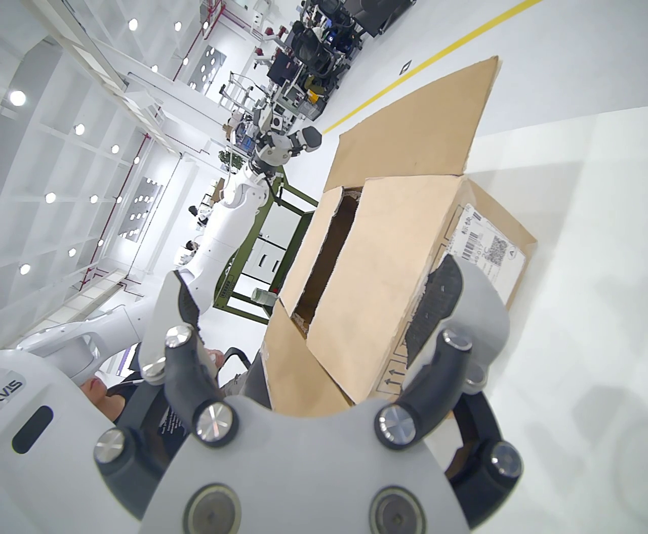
Query: Give me the range from the camera to the point at (204, 25). (in feet)
Result: 18.2 ft.
Query: Figure out whether the point at (175, 45) or the point at (531, 149) is nearer the camera.
Result: The point at (531, 149).
Query: Quick one: depth of the point at (457, 224) in feet?
Result: 0.7 ft.
Query: how far away is the point at (513, 44) from the camera in this shot
(in feet)
Result: 3.8 ft.
Query: Any idea how far the point at (513, 44) is from the point at (457, 224) in feet?
Result: 5.8 ft.
